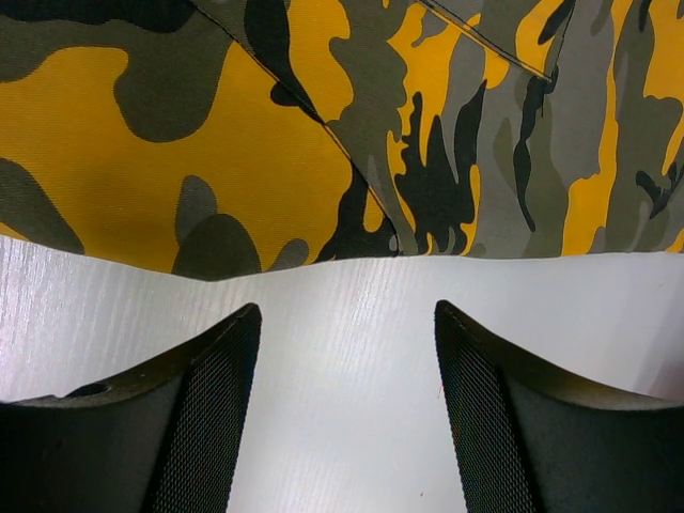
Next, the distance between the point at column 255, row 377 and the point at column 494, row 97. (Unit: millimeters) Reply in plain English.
It's about 214 millimeters.
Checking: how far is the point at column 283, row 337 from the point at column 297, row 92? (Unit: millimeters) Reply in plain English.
Somewhere around 128 millimeters.
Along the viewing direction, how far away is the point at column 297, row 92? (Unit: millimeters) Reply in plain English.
The point at column 297, row 92 sits about 169 millimeters away.
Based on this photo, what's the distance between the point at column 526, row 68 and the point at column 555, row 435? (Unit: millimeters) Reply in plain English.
Close to 252 millimeters.
